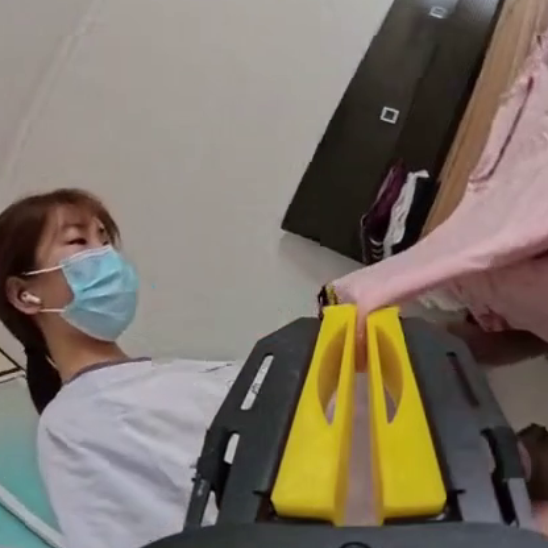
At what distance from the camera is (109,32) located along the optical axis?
7.132ft

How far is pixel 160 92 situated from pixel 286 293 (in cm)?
141.6

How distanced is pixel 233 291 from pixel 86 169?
1.249 metres

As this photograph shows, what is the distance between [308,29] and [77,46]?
164.9 cm

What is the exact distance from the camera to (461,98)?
1564 mm

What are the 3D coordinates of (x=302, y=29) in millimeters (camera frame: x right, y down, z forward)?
(101, -1431, 1922)

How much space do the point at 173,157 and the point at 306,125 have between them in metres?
0.775

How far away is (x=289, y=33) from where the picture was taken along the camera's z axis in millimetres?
1937

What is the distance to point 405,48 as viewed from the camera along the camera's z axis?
1736 millimetres

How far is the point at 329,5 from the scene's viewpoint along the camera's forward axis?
1.882 metres

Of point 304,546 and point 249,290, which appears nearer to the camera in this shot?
point 304,546

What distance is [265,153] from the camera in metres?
1.968

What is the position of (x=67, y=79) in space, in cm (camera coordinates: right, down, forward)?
(-149.9, -129.2, 223.0)

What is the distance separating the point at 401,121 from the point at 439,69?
36.9cm

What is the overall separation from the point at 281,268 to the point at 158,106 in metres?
1.224

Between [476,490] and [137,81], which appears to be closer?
[476,490]

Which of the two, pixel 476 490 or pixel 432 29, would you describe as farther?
pixel 432 29

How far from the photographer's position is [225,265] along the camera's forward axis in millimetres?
2018

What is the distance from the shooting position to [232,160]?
6.571 ft

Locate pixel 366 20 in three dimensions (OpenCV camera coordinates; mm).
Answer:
(471, -1487, 1831)

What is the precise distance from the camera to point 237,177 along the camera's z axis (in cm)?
199.9
